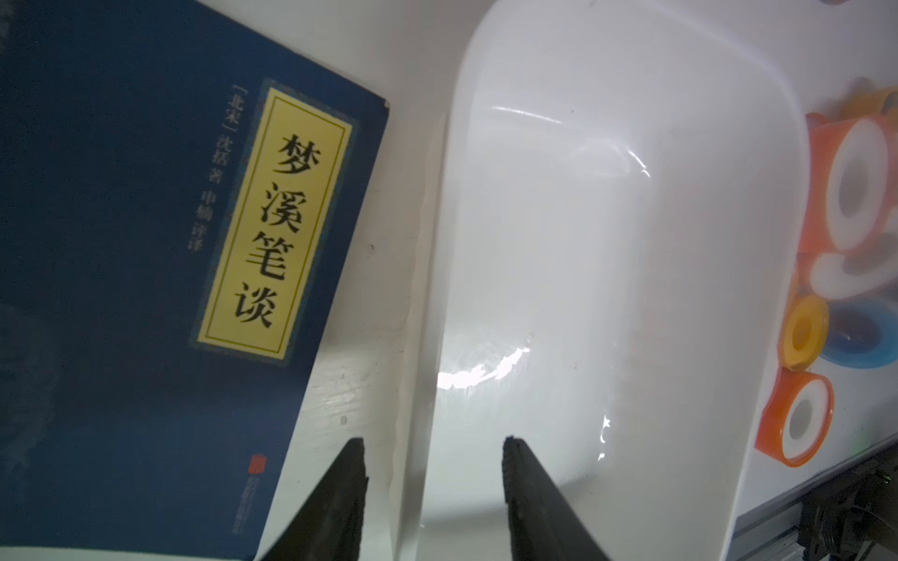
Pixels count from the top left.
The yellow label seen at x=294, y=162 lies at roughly 0.119 m from the camera.
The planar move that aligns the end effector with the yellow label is 0.057 m to the left and 0.070 m up.
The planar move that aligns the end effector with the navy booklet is 0.088 m to the left and 0.076 m up.
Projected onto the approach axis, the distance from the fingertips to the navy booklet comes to 0.053 m.
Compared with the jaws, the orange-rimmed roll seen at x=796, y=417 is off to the right.
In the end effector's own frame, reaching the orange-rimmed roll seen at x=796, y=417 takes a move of 0.275 m to the right, 0.114 m down and 0.109 m forward.
